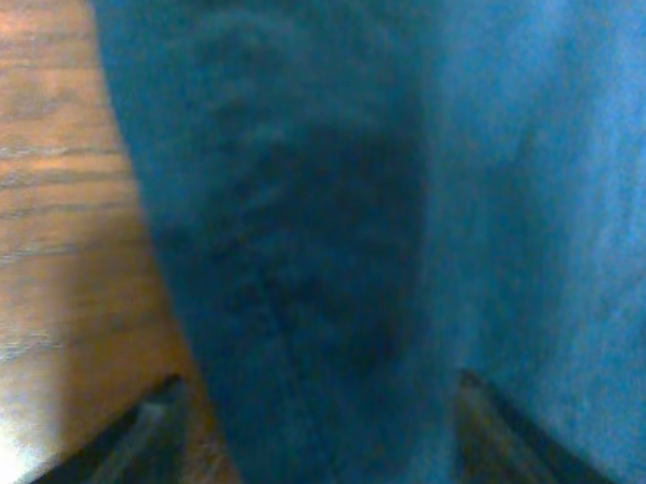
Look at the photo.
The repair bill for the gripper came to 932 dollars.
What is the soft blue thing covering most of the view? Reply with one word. Cloth
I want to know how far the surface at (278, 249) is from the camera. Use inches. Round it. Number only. 4
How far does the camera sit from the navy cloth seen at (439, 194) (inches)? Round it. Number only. 5
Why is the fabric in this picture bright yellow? The fabric isn't yellow; it's blue.
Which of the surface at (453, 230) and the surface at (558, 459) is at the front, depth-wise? surface at (558, 459)
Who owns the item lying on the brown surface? Can't tell from the photo.
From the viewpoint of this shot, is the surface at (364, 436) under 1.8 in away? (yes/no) no
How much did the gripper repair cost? The gripper repair cost 932 dollars.
